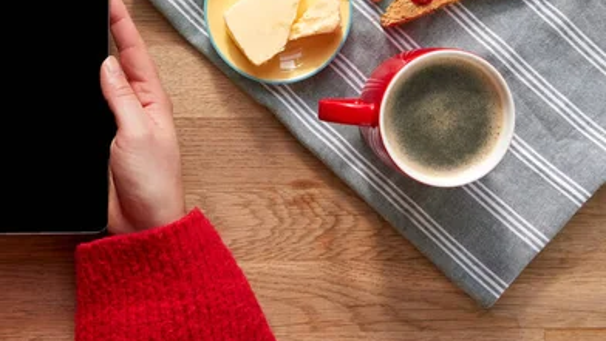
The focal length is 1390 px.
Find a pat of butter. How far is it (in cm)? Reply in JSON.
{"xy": [266, 16], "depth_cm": 92.3}
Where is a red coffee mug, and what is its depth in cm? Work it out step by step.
Position in the image: (384, 94)
Edge pixels: (320, 101), (512, 131)
Size in the image = sqrt((512 - 320)^2 + (131 - 101)^2) = 194 px
Physical size: about 12.5 cm
Distance from the camera = focal length * physical size / size in the image = 1390 * 12.5 / 194 = 89.6 cm
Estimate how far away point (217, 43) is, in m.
0.94
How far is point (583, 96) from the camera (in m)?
0.94
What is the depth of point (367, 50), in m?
0.94
